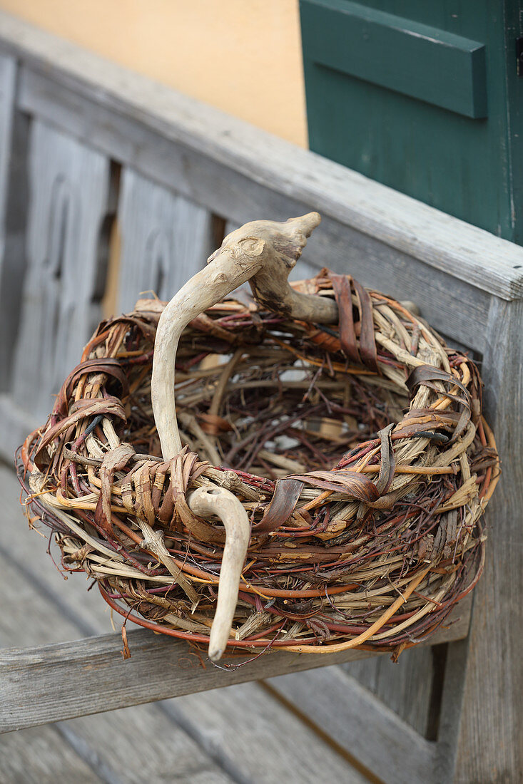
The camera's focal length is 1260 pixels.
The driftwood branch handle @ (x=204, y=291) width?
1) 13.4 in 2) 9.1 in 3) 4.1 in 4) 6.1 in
4) 6.1 in
